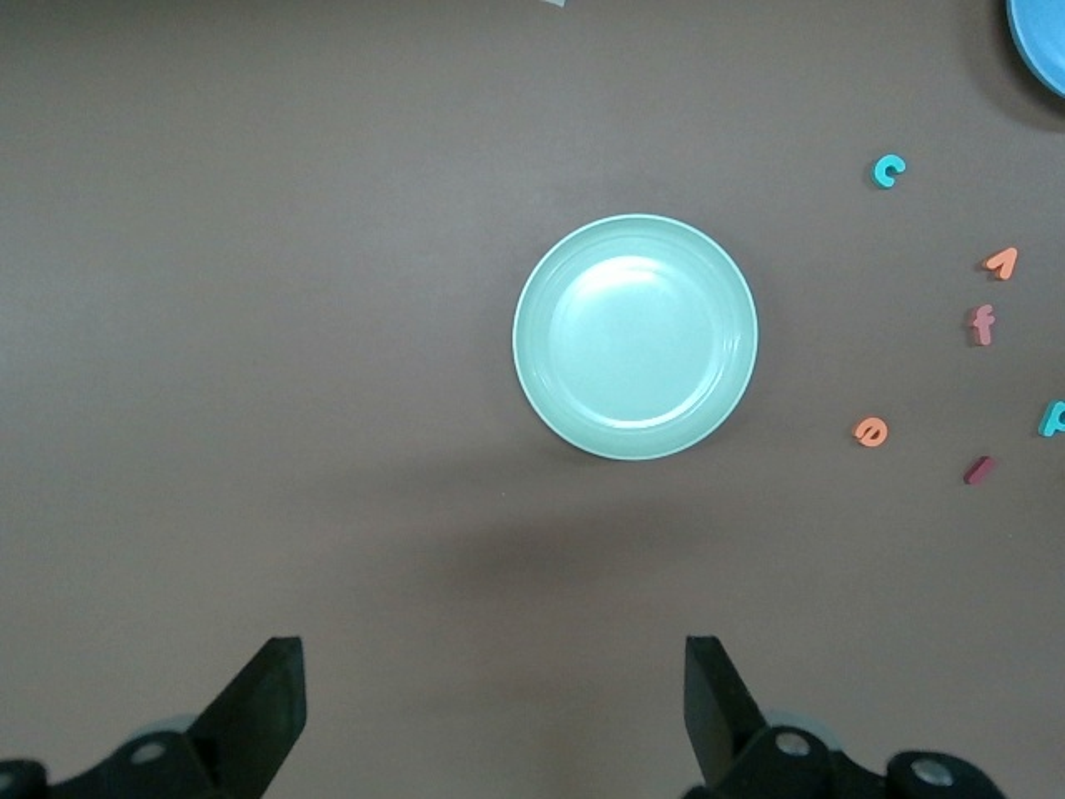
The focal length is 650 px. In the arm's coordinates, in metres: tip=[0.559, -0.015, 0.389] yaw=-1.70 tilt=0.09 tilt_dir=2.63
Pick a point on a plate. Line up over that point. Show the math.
Plate: at (634, 320)
Spot straight below the gripper: (539, 407)
Gap right in the picture ≈ 0.080 m
Gap up in the picture ≈ 0.069 m
Picture right, in the arm's axes = (cos(yaw), sin(yaw)) = (cos(-1.70), sin(-1.70)) = (-0.129, -0.992)
Picture up, in the arm's axes = (-sin(yaw), cos(yaw)) = (0.992, -0.129)
Move = gap right * picture right + gap up * picture up = 0.080 * (-0.129, -0.992) + 0.069 * (0.992, -0.129) = (0.058, -0.088) m
New position = tip + move = (0.559, -0.015) + (0.058, -0.088) = (0.617, -0.103) m
Distance to move = sqrt(0.058^2 + (-0.088)^2) = 0.105 m
Already lined up (within 0.02 m)? 0.105 >= 0.02, so no
